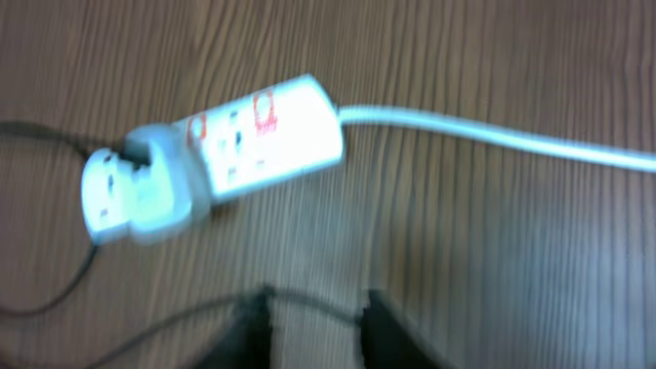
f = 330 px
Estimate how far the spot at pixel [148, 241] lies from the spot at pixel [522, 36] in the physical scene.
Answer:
~13.0 inches
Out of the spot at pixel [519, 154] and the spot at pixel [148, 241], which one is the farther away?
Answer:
I'd go with the spot at pixel [148, 241].
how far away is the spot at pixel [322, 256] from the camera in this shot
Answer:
The camera is 9.7 inches from the spot at pixel [322, 256].
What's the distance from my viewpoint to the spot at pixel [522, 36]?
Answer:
It's 9.4 inches away.
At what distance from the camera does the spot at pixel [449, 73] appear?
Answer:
Around 9.7 inches.
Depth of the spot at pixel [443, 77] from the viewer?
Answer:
I'd say 9.7 inches.
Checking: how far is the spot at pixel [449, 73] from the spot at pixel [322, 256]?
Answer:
That's roughly 6.5 inches.
